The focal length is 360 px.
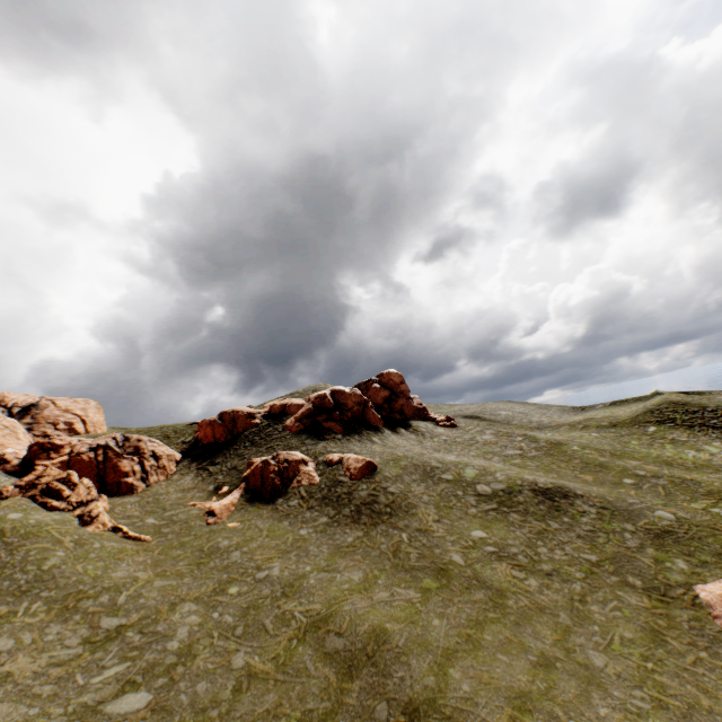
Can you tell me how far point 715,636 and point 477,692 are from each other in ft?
43.4

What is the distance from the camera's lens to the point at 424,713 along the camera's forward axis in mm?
13508

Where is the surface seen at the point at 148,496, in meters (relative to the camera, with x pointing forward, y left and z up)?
(32.62, 19.22, -12.29)

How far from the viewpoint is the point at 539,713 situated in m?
13.1

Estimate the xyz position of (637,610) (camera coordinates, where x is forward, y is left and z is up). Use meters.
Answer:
(19.19, -14.72, -13.28)

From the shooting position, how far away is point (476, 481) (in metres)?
32.0

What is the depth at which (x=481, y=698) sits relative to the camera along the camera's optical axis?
1372 centimetres

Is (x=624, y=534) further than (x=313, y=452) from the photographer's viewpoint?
No

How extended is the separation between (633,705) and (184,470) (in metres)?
38.2

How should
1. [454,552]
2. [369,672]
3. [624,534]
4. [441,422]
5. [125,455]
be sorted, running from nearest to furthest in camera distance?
[369,672] → [454,552] → [624,534] → [125,455] → [441,422]

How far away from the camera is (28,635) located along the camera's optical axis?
1625cm

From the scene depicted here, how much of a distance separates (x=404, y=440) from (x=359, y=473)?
1257cm

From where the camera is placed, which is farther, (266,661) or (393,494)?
(393,494)

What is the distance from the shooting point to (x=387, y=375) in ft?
173

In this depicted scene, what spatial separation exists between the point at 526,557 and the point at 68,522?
30.6m

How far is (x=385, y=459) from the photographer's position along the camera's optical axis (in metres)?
34.7

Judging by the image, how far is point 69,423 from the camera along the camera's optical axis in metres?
59.2

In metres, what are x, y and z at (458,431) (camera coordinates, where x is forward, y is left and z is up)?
(48.69, -13.16, -9.51)

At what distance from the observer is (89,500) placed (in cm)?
2772

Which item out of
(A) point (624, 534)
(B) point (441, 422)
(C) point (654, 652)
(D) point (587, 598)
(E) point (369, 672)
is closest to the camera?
(E) point (369, 672)

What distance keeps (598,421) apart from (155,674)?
61.9 metres

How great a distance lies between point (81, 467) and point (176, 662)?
24.3 meters

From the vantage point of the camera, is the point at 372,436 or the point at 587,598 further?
the point at 372,436
